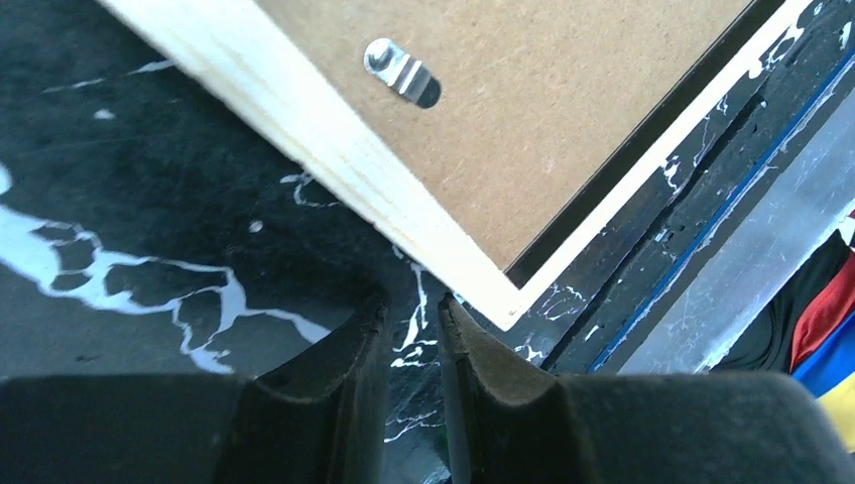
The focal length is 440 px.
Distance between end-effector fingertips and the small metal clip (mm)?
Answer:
79
